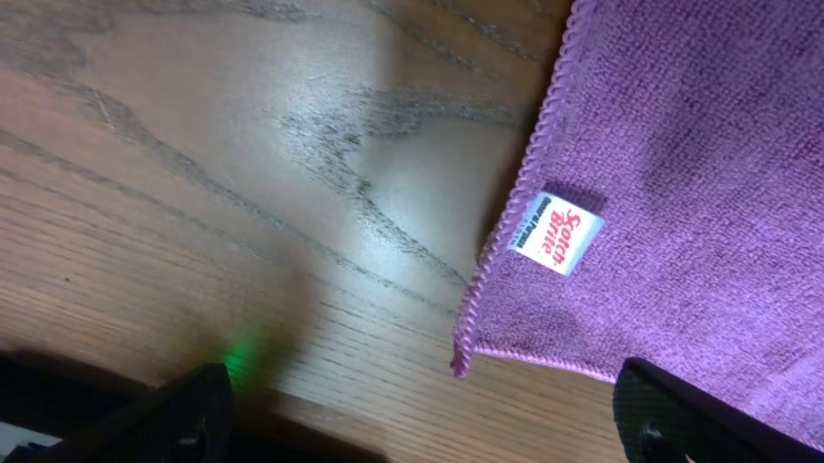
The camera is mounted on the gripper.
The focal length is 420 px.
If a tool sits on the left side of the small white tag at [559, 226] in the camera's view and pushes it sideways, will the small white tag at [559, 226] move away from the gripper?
Yes.

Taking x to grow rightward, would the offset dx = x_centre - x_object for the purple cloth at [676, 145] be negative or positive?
Negative.

